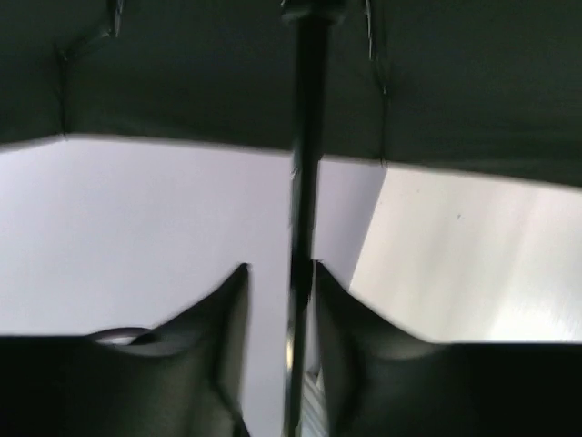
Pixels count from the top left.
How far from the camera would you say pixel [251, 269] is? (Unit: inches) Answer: 30.5 inches, roughly.
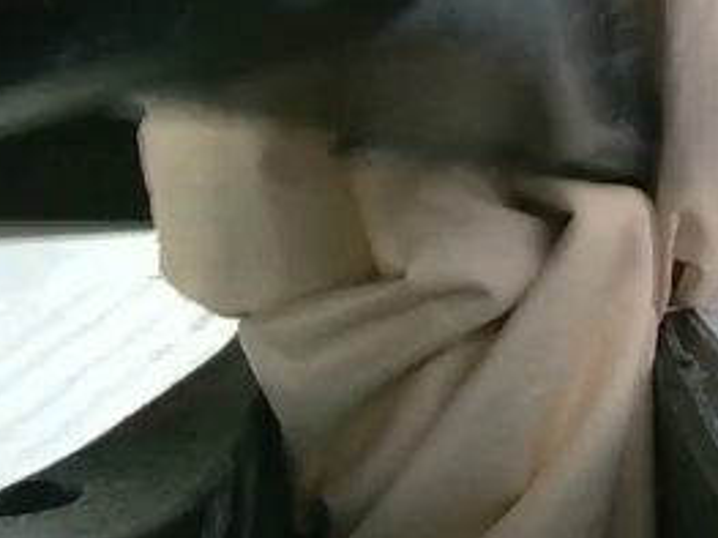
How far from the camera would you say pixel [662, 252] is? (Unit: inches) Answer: 4.7 inches, roughly.
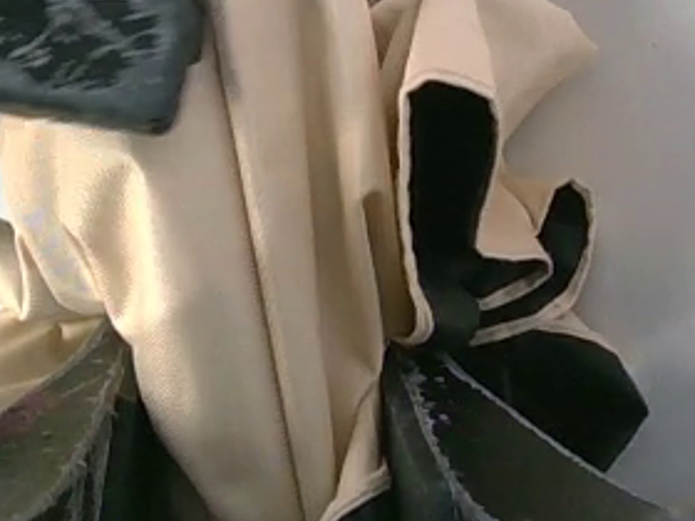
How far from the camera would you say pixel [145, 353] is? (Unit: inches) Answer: 4.3 inches, roughly.
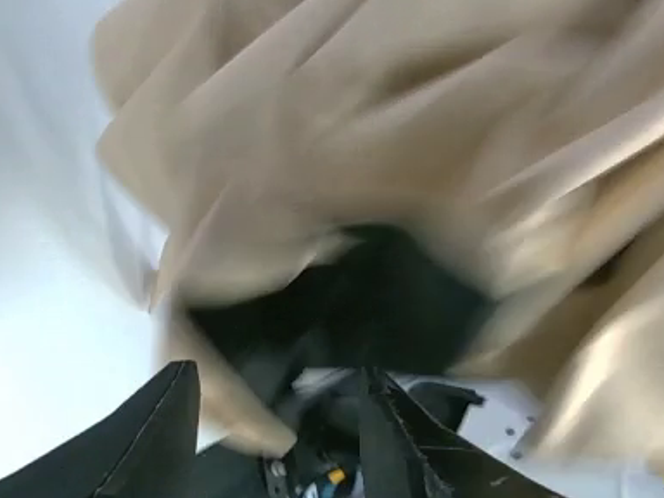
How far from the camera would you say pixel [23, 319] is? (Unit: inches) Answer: 15.1 inches, roughly.
